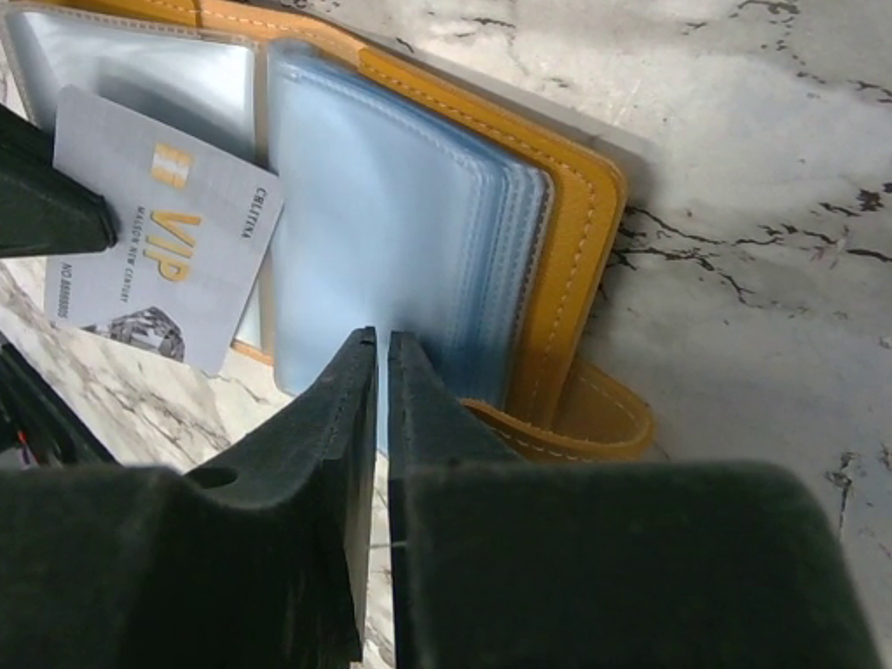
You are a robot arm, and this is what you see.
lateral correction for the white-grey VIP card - Left.
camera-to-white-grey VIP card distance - 7 in.
